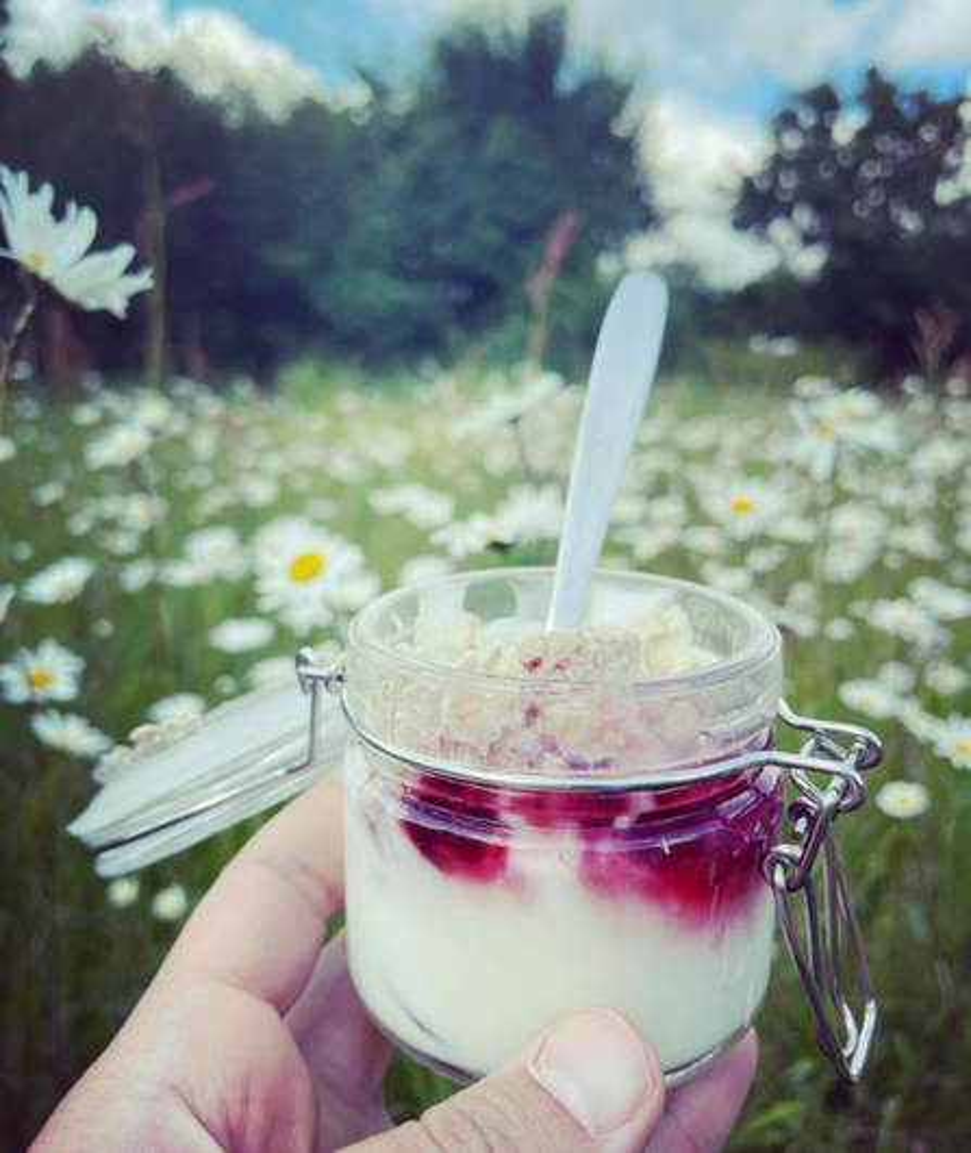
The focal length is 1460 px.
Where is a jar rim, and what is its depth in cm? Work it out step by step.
Location: (691, 678)
Endpoints: (348, 635), (778, 643)
Span in the image = sqrt((778 - 348)^2 + (643 - 635)^2) = 430 px
Physical span ≈ 7.4 cm
Depth = focal length * physical span / span in the image = 1460 * 7.4 / 430 = 25.1 cm
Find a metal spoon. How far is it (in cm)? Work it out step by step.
Location: (607, 433)
Endpoints: (559, 628), (646, 272)
Span in the image = sqrt((646 - 559)^2 + (628 - 272)^2) = 366 px
Physical span ≈ 7.1 cm
Depth = focal length * physical span / span in the image = 1460 * 7.1 / 366 = 28.3 cm
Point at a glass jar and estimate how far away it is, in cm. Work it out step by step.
Location: (539, 817)
Endpoints: (103, 758), (846, 882)
Span in the image = sqrt((846 - 103)^2 + (882 - 758)^2) = 753 px
Physical span ≈ 12.5 cm
Depth = focal length * physical span / span in the image = 1460 * 12.5 / 753 = 24.2 cm
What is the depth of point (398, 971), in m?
0.253
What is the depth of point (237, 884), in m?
0.302
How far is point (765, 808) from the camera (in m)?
0.253
